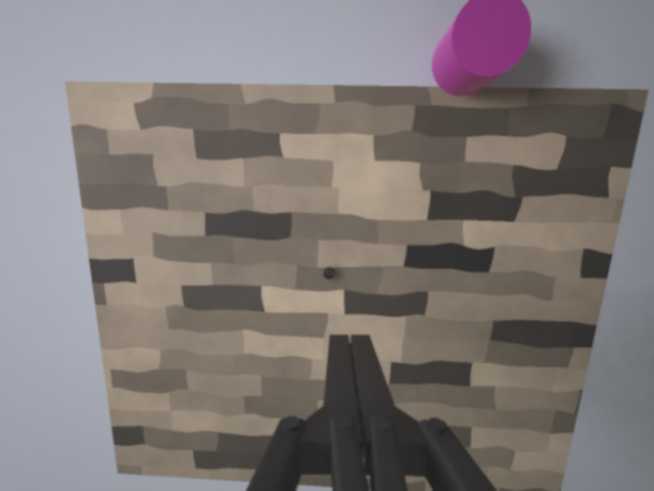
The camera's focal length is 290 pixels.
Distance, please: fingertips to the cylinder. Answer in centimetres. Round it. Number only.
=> 19
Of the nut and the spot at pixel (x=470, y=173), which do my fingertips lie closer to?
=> nut
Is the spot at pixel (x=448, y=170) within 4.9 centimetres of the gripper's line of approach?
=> no
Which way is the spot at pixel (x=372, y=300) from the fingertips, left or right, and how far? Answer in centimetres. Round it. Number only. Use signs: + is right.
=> +3
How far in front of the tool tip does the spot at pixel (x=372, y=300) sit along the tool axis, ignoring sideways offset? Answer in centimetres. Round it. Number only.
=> 11
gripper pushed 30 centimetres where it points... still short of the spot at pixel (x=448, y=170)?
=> no
